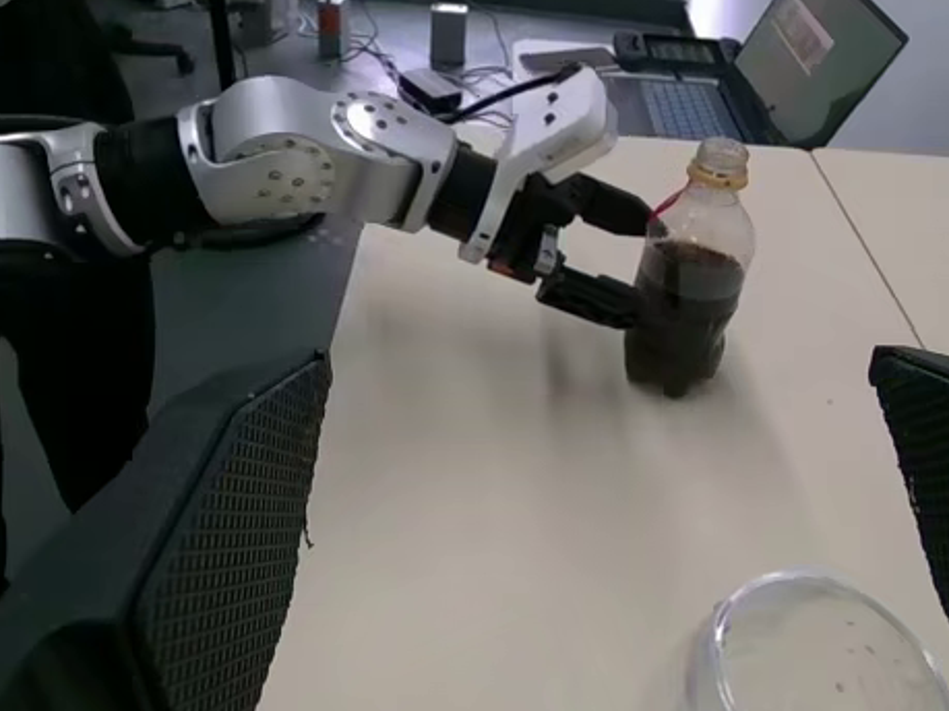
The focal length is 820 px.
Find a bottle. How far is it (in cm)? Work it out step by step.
Location: (701, 232)
Edge pixels: (657, 385), (730, 142)
Span in pixels = √((730 - 657)² + (385 - 142)²) = 254 px
Physical span ≈ 14.4 cm
Distance from the camera = focal length × physical span / span in pixels = 820 × 14.4 / 254 = 46.5 cm
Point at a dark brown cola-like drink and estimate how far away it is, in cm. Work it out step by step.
Location: (687, 284)
Edge pixels: (642, 308), (723, 332)
Span in pixels = √((723 - 642)² + (332 - 308)²) = 84 px
Physical span ≈ 4.7 cm
Distance from the camera = focal length × physical span / span in pixels = 820 × 4.7 / 84 = 45.9 cm
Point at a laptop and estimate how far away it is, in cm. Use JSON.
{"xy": [821, 46], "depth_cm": 91.9}
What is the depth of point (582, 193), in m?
0.459
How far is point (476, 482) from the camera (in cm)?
41.9
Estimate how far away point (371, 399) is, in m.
0.453
